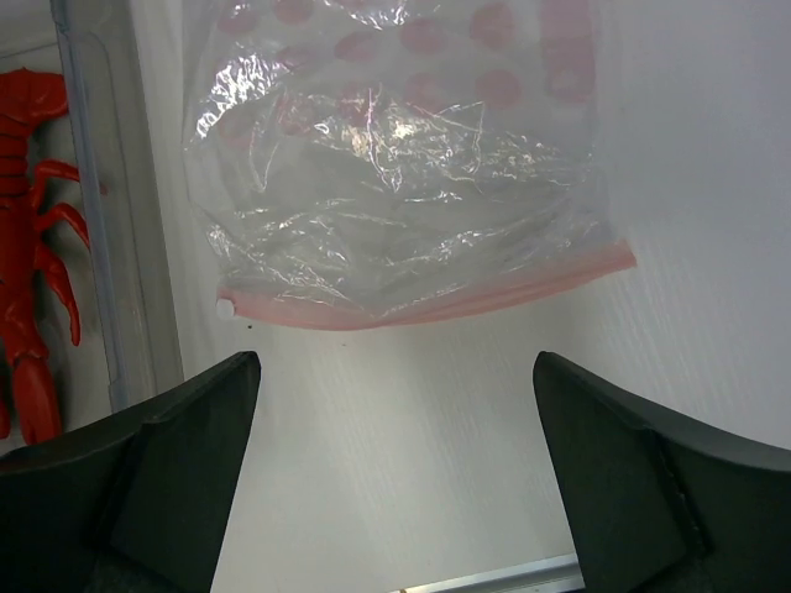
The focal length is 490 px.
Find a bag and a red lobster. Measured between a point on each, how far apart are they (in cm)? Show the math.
Bag: pixel (388, 153), depth: about 30.4 cm
Red lobster: pixel (31, 95), depth: about 33.8 cm
Offset in the image plane: about 25.8 cm
Depth offset = 33.8 - 30.4 = 3.4 cm
Straight-line distance = sqrt(offset in the image plane^2 + depth offset^2) = sqrt(25.8^2 + 3.4^2) = 26.0 cm
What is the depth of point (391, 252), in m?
0.309
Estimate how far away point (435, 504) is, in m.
0.317
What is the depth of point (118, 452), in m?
0.077
